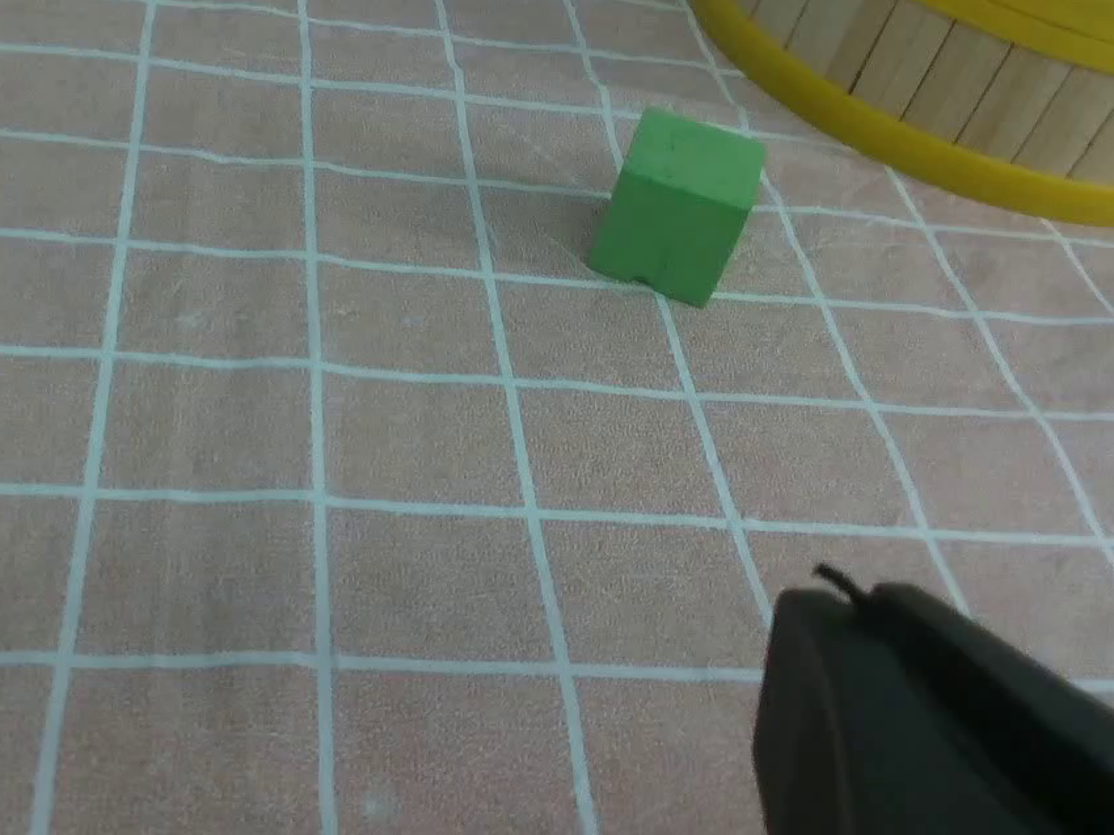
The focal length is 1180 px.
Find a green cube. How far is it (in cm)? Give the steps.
Position in the image: (687, 188)
Endpoints: (650, 286), (709, 126)
Apparent span = sqrt((709 - 650)**2 + (286 - 126)**2) = 171 px
True span ~ 4.6 cm
Distance = focal length * true span / apparent span = 1180 * 4.6 / 171 = 31.7 cm
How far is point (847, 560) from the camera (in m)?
0.27
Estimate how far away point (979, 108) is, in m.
0.36
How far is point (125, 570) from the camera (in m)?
0.23
